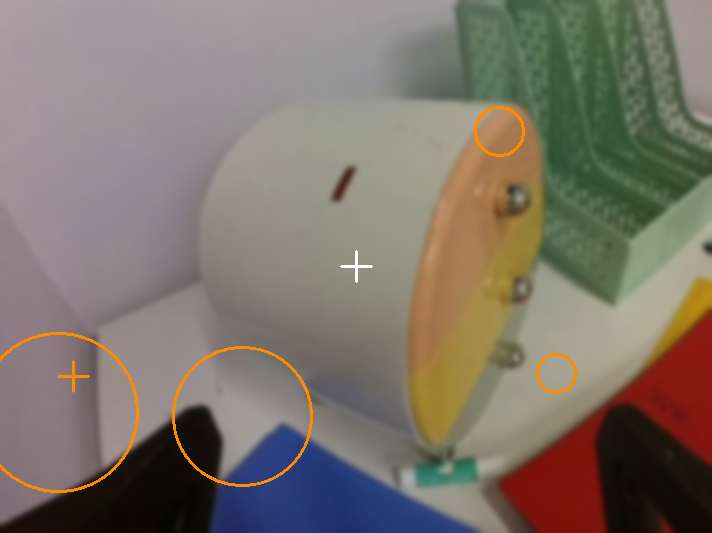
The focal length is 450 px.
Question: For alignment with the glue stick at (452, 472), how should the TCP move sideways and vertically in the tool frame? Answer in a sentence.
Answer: Aiming the tool tip at the glue stick at (452, 472) without moving forward requires 1.3in to the right and 8.8in down.

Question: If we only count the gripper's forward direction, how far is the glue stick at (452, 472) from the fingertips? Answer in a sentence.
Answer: The gripper's remaining advance to be level with the glue stick at (452, 472) is 5.0in.

